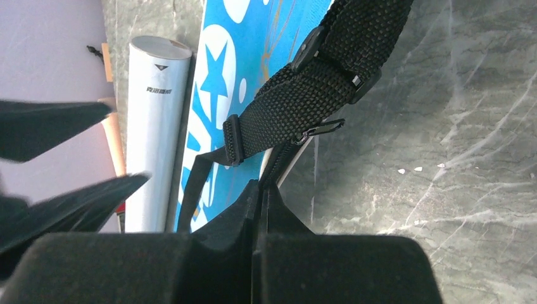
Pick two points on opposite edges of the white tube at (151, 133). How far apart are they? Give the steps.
Real size ≈ 6.2 cm
Edge pixels: (127, 133), (177, 135)
Apparent size = √((177 - 127)² + (135 - 133)²) = 50 px
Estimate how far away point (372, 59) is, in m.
0.09
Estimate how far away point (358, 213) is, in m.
0.21
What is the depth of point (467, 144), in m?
0.15
